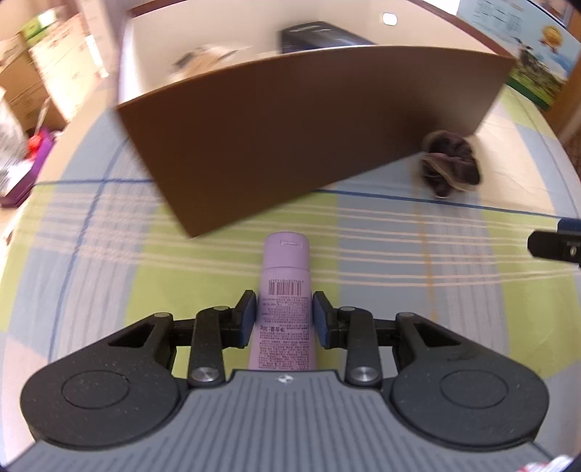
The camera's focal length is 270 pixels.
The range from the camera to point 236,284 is 17.5 cm.
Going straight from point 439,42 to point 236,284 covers 35.4 cm.
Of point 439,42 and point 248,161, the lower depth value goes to point 248,161.
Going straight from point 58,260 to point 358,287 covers 25.0 cm.
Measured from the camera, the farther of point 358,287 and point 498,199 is point 498,199.
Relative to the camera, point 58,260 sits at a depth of 17.6 cm.
